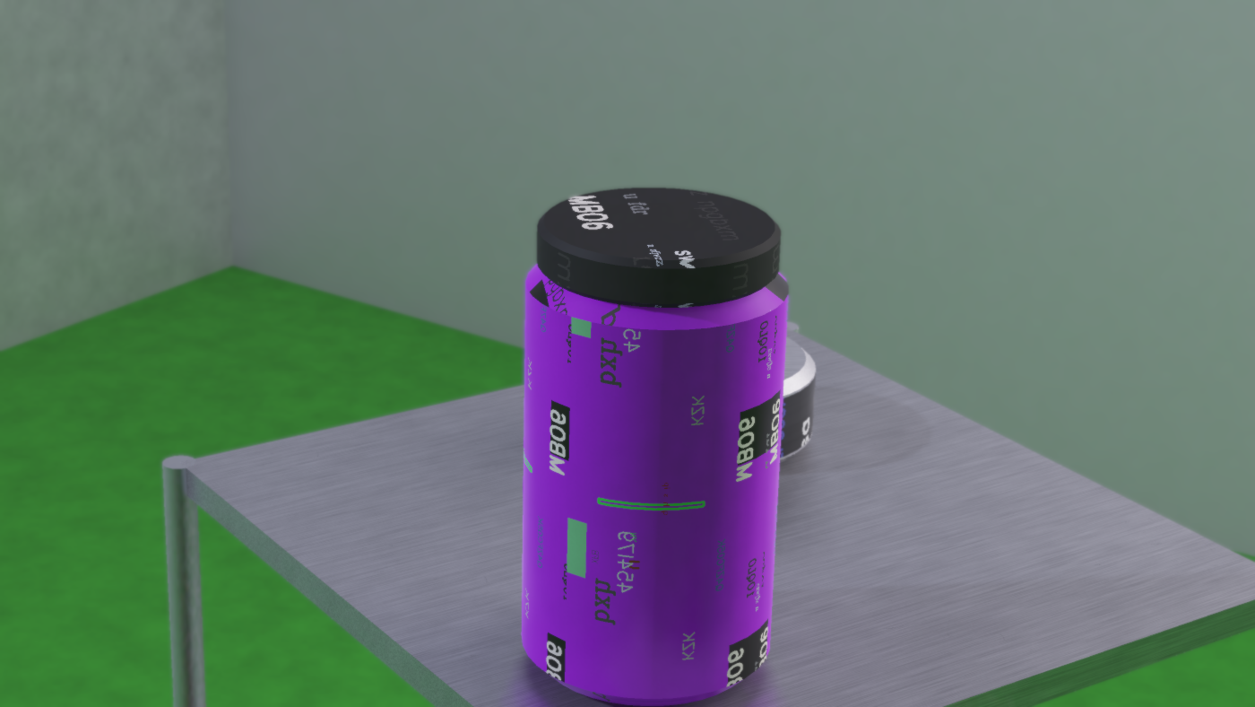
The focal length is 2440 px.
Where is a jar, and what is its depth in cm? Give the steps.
Pixel: (652, 443)
Edges: (524, 444), (780, 448)
Apparent span = √((780 − 524)² + (448 − 444)²) = 256 px
Physical span ≈ 8.0 cm
Depth = focal length × physical span ÷ apparent span = 2440 × 8.0 ÷ 256 = 76.2 cm
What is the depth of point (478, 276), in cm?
441.6
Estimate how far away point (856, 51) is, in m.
3.824
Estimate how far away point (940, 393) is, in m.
3.916
